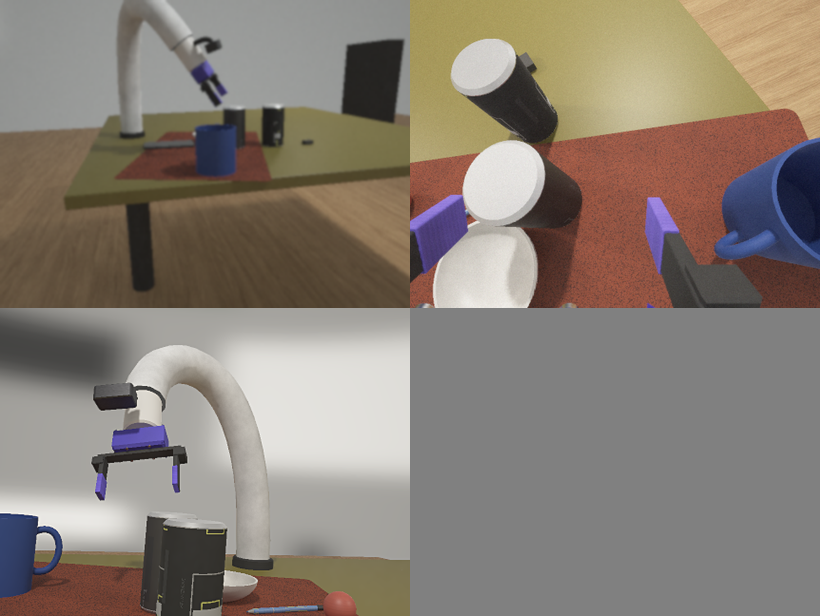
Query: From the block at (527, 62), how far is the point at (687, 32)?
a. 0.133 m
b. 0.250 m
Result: b
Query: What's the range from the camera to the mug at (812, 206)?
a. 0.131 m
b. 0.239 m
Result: b
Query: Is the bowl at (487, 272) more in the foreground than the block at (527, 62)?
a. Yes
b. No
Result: a
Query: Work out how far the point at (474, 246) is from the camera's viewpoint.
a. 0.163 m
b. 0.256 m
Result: b
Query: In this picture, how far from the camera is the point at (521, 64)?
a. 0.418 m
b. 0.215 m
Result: b
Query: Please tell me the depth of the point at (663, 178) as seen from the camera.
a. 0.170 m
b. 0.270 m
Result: b
